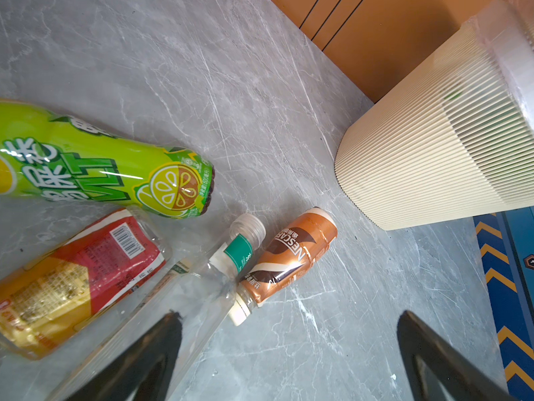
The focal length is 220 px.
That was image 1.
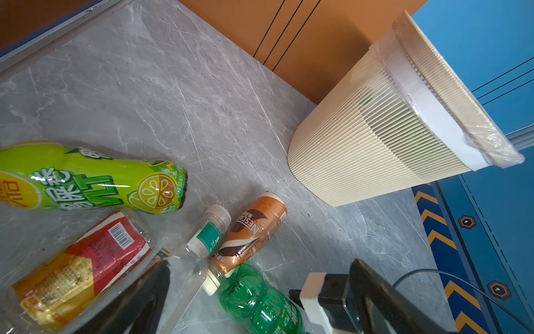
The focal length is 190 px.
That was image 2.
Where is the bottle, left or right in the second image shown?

Left.

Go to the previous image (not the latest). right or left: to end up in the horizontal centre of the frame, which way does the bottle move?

Right.

